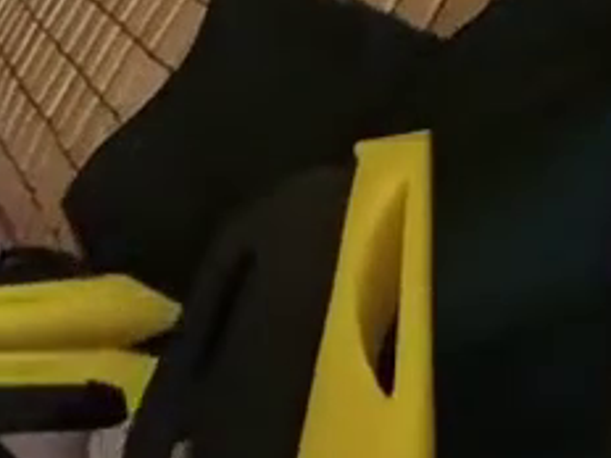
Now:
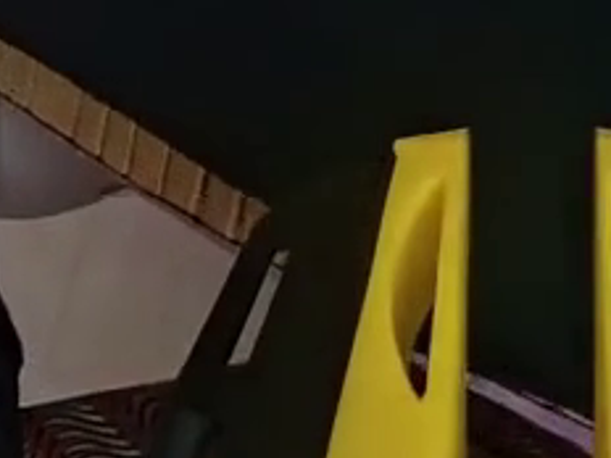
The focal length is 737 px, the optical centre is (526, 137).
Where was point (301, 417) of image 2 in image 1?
on the gripper
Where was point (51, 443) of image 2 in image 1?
out of view
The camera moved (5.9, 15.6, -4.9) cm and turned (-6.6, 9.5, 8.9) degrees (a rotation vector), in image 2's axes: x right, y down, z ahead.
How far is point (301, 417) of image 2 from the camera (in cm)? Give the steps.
Match in image 1: it moves with the camera, so can't triangulate
Estimated depth ≈ 7.2 cm
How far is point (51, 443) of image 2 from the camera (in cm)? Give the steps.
Match in image 1: out of view, so can't triangulate
Estimated depth ≈ 35.8 cm
